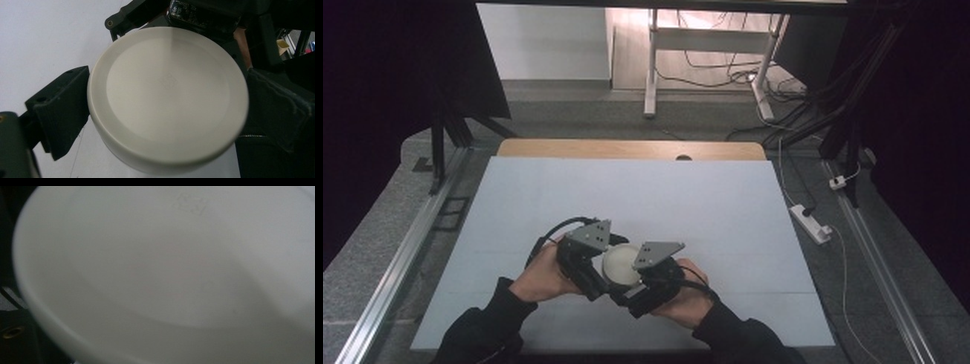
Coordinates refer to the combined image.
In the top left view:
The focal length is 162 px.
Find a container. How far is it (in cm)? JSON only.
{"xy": [167, 96], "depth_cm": 7.7}
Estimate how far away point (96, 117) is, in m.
0.069
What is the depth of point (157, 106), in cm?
7.4
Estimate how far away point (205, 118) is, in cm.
7.2
